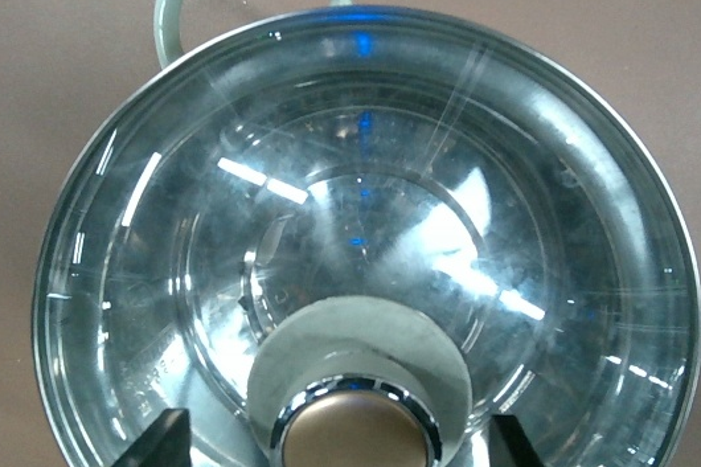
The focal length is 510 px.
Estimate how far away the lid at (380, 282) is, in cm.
17.6
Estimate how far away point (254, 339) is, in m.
0.208
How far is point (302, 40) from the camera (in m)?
0.165
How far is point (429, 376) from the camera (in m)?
0.149
